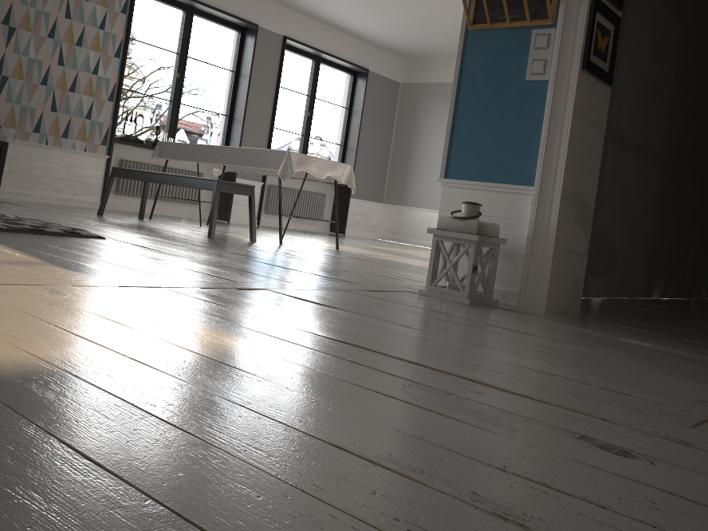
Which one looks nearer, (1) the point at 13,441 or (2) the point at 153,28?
(1) the point at 13,441

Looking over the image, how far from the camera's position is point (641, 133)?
5220 mm

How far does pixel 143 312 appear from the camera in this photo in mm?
1879

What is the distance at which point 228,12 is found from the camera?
28.6 feet

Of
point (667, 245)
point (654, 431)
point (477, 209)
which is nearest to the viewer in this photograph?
point (654, 431)

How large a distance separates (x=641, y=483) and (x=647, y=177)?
486 centimetres

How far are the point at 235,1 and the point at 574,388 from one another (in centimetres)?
820

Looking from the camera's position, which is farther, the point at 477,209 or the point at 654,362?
the point at 477,209

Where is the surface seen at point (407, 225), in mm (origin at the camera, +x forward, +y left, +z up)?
(11307, -866, 649)

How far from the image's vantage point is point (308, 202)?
1061 cm

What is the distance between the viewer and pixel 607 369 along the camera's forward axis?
2.03 m

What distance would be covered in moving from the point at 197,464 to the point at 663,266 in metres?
5.90

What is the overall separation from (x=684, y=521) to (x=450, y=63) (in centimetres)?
1061

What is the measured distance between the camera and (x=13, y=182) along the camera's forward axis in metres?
7.12

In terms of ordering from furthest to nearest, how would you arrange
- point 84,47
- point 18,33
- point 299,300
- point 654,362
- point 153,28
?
point 153,28 → point 84,47 → point 18,33 → point 299,300 → point 654,362

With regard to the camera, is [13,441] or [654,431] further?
[654,431]

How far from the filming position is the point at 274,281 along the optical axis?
3.09 meters

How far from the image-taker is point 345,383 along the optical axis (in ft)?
4.69

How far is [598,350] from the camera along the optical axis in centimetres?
239

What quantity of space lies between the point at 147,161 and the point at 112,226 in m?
3.60

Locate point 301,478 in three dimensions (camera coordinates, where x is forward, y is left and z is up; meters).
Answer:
(0.90, 0.06, -0.26)

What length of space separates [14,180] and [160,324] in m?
6.19

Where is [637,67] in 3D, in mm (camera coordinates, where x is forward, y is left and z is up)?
(4980, -2060, 1437)
